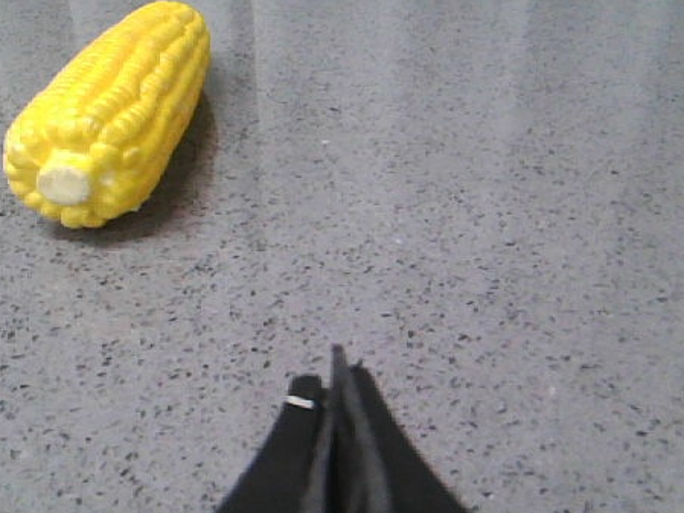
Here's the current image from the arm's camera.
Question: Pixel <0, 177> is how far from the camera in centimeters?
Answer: 28.9

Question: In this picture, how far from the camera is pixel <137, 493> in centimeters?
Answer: 17.2

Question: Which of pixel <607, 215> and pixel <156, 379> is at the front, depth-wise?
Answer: pixel <156, 379>

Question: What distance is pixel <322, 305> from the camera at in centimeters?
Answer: 22.9

